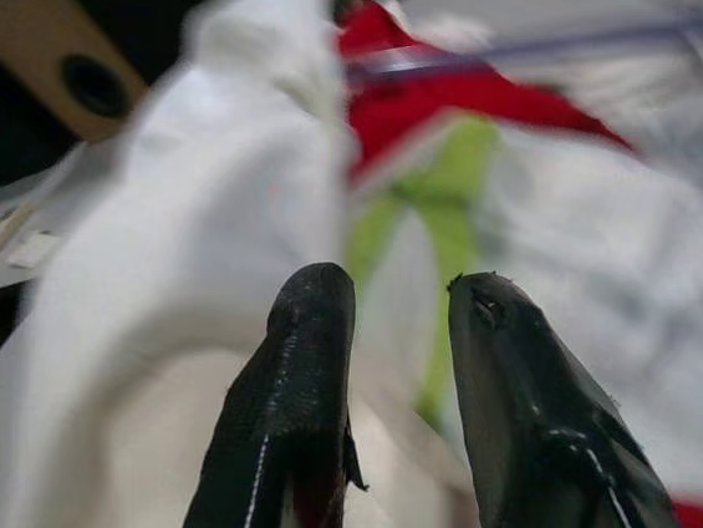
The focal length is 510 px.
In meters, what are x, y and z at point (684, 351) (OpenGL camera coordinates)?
(0.111, -0.029, -0.165)

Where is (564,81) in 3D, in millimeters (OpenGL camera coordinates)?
(128, 110, -296)

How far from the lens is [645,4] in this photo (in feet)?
1.210

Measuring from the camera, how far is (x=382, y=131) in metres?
0.265

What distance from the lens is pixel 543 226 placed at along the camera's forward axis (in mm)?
188

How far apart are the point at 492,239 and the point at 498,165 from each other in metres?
0.034

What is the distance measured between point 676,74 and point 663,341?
0.165m

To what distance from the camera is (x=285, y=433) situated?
0.059 metres

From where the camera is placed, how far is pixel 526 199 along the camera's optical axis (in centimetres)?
19.2

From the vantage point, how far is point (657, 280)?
0.572ft

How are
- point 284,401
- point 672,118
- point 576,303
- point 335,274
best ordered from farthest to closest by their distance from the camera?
point 672,118
point 576,303
point 335,274
point 284,401

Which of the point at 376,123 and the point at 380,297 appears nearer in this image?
the point at 380,297

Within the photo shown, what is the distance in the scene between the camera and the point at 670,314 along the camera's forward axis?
0.558ft

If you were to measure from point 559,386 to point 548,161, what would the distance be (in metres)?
0.158

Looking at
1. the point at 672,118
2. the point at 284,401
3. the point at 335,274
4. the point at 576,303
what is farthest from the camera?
the point at 672,118

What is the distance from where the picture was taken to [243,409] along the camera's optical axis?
6.2 cm

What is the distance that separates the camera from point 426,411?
153mm

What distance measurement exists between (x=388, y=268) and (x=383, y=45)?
0.258 m

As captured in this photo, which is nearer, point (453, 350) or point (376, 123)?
point (453, 350)

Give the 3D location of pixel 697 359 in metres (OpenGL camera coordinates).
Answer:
(0.113, -0.031, -0.163)

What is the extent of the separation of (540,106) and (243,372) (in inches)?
9.64

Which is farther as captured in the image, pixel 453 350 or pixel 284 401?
pixel 453 350

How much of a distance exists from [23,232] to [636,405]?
0.844 meters
